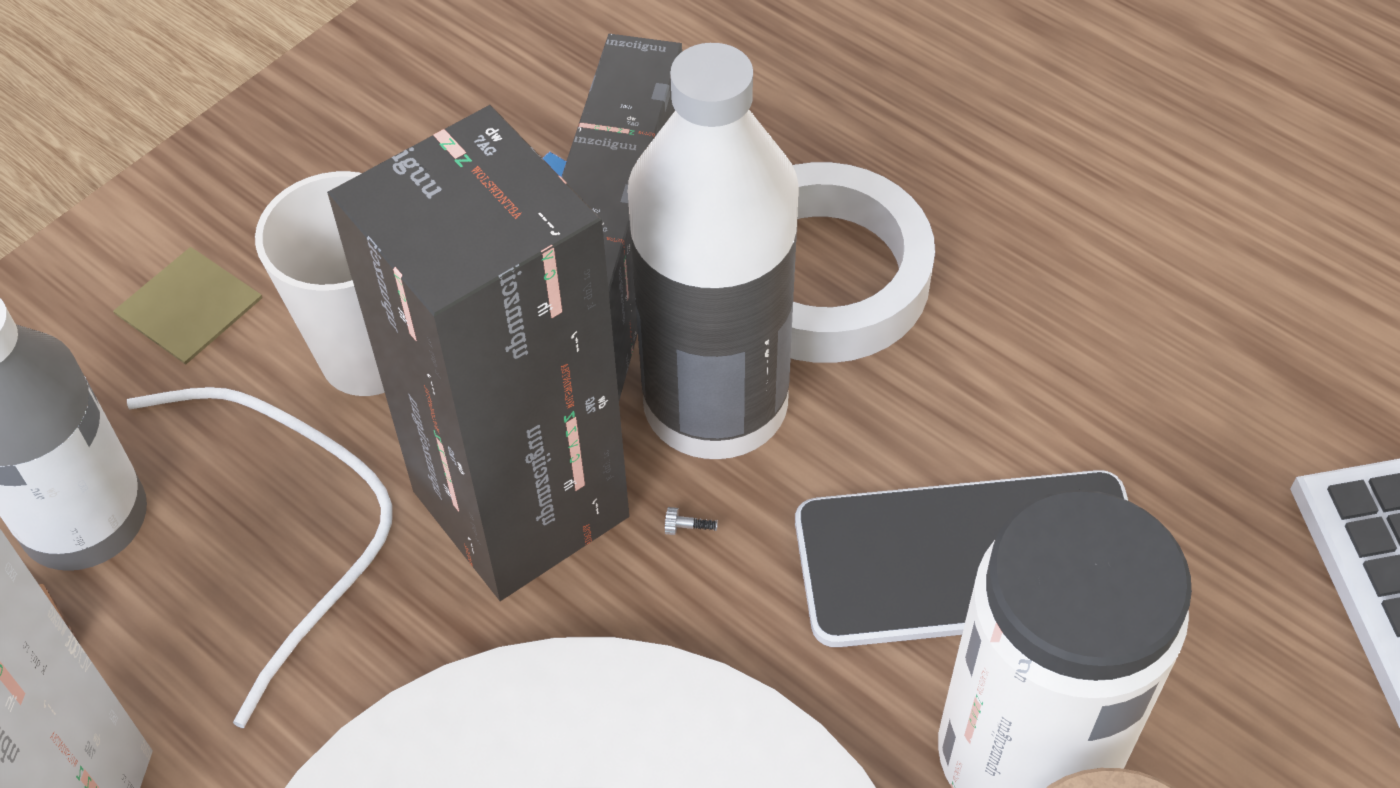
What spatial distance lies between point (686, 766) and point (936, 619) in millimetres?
123

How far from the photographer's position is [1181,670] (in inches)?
28.11

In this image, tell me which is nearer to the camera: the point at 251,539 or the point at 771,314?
the point at 771,314

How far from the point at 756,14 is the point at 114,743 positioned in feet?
1.678

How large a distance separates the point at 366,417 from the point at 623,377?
0.393 ft

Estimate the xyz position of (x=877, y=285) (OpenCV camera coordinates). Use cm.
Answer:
(8.6, -5.3, 83.2)

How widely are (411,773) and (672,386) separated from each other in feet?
0.635

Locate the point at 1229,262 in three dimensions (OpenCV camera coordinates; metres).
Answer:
(0.258, -0.064, 0.837)

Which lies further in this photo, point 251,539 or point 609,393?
point 251,539

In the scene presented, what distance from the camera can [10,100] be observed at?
2023mm

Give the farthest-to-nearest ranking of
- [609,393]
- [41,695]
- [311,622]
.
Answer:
[311,622] > [609,393] > [41,695]

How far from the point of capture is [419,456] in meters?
0.714

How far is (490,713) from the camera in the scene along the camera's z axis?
27.19 inches

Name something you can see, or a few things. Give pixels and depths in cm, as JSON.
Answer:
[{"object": "bottle", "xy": [713, 263], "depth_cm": 66.2}, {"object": "bolt", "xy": [686, 522], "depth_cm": 74.8}]

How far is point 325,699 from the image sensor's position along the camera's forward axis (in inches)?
28.02

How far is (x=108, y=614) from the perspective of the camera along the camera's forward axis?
28.97 inches

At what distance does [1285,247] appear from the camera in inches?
33.16

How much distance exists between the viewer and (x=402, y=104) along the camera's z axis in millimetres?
906
